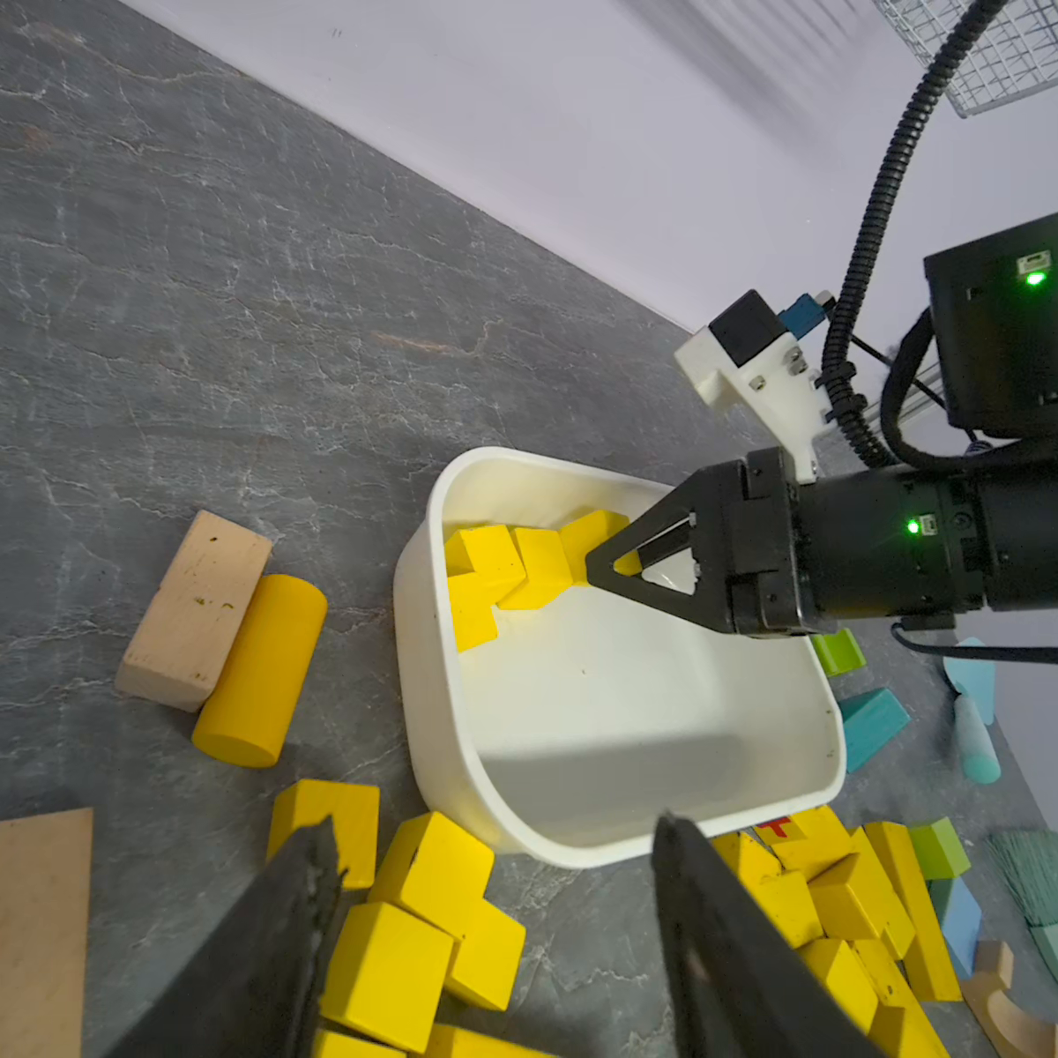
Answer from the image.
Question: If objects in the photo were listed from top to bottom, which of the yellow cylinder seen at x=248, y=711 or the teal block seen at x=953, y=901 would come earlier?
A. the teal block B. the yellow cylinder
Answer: B

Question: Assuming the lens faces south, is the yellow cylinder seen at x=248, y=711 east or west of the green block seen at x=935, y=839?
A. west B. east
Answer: B

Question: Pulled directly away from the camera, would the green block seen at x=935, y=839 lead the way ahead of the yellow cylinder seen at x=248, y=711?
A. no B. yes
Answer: B

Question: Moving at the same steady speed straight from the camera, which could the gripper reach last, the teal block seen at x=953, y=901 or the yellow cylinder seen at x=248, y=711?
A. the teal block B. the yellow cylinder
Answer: A

